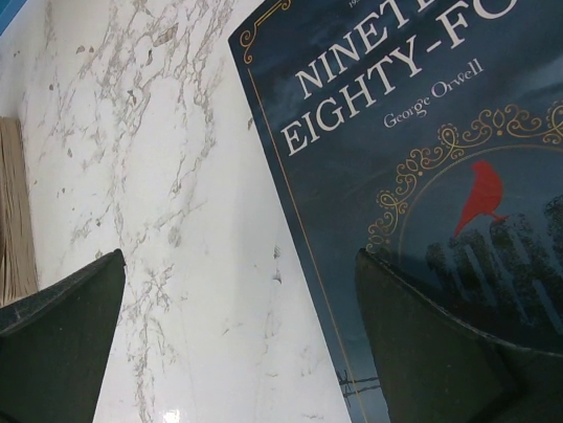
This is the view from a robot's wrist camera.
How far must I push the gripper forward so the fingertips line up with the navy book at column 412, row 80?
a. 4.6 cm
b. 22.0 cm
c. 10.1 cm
a

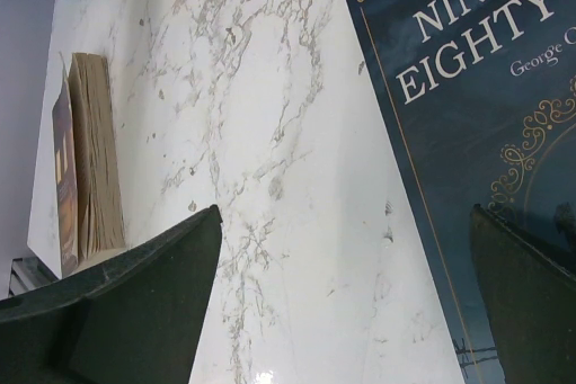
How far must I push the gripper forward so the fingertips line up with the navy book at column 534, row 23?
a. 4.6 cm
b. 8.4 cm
a

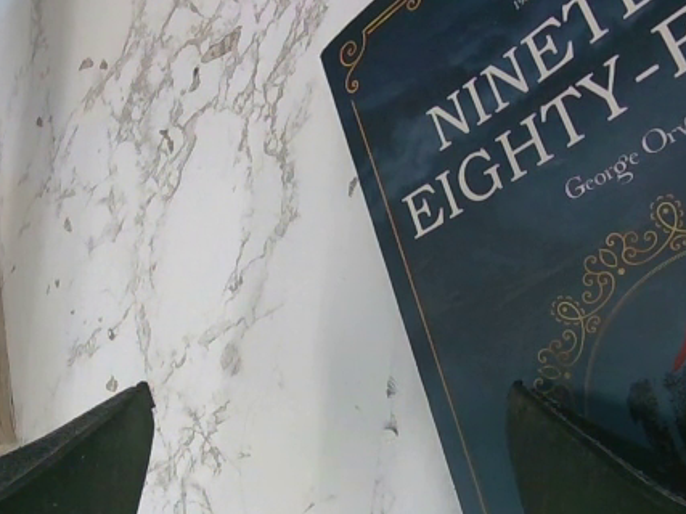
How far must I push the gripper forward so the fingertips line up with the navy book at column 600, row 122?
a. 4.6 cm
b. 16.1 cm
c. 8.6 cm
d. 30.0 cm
a

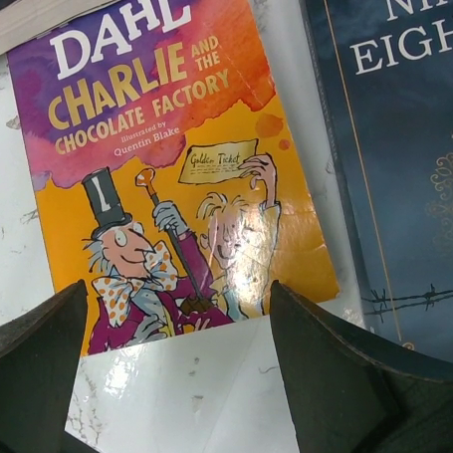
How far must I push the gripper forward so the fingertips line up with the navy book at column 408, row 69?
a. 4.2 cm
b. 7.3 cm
b

